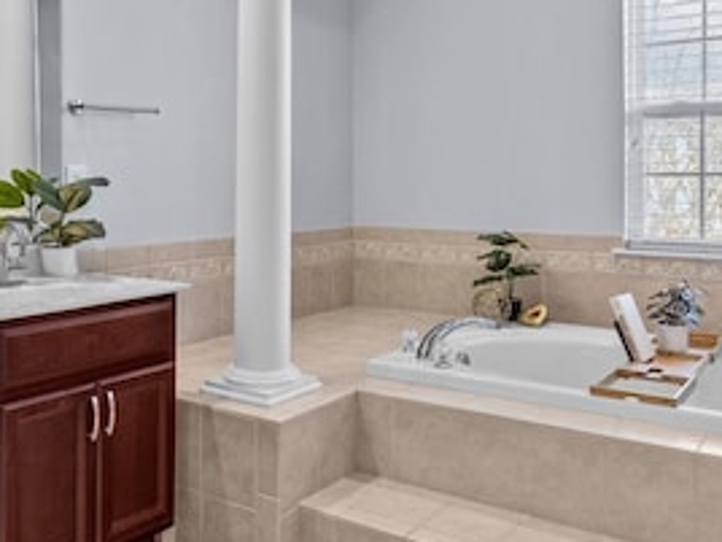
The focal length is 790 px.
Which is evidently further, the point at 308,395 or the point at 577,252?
the point at 577,252

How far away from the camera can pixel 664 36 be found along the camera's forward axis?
352cm

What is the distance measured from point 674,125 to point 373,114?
5.09ft

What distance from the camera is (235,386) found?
2626mm

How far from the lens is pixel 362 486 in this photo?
8.84 ft

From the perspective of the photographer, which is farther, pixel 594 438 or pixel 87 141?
pixel 87 141

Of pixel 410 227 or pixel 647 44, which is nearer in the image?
pixel 647 44

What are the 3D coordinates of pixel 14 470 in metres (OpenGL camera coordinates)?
(-0.91, -0.51, -2.08)

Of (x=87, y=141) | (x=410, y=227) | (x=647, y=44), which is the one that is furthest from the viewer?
(x=410, y=227)

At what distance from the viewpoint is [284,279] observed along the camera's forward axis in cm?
265

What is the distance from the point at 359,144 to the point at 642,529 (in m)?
2.62

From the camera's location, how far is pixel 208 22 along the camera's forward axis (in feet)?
11.2

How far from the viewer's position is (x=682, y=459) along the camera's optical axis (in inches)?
90.8

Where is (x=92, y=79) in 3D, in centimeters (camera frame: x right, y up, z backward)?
(-103, 73, -289)

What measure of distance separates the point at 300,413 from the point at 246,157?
0.84m

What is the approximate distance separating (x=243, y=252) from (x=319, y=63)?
6.04ft

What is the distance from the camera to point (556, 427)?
2480 mm

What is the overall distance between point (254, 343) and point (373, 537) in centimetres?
69

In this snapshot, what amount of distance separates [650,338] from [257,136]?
5.49 feet

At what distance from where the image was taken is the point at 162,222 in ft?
10.8

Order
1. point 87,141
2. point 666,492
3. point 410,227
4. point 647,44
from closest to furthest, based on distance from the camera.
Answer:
point 666,492 → point 87,141 → point 647,44 → point 410,227

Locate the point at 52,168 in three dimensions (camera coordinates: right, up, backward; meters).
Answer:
(-1.13, 0.38, -2.77)

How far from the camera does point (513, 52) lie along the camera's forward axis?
386 centimetres
